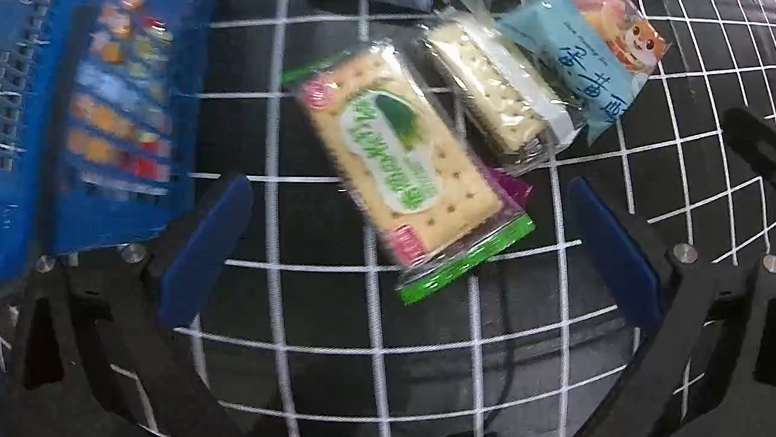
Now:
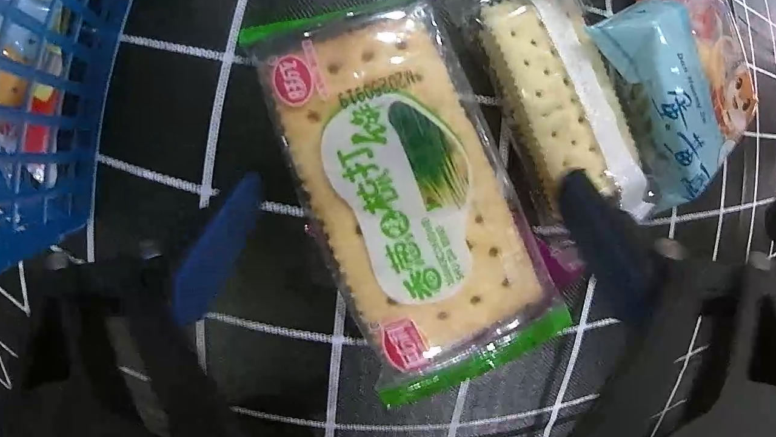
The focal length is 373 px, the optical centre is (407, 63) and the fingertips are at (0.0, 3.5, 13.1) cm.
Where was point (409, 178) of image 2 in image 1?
[392, 135]
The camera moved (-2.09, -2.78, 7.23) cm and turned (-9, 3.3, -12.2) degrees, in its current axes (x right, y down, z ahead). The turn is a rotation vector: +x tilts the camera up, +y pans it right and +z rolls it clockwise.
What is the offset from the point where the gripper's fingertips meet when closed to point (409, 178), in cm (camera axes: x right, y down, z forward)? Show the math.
Match in image 1: (392, 135)
Lens distortion: small
With the camera's turn undone = (392, 135) rotated by (9, -3.3, 12.2) degrees = (362, 69)
Disparity in y = 69 - 178 = -109 px
Pixels from centre = 69 - 63 = 6 px
Depth = (focal length × move down - pixels from centre × move ahead) / disparity = (373 × (-2.78) - 6 × 7.23) / (-109) = (-1036.94 - 43.38) / (-109) = -1080.32 / (-109) = 9.9 cm
Right of the camera ≈ 0.1 cm
Down from the camera ≈ 3.2 cm
Offset = (right, down, depth) - fingertips = (0.1, 3.2, 9.9) - (0.0, 3.5, 13.1) = (0.1, -0.3, -3.2) cm
Would the fingertips close on that exact spot? maybe
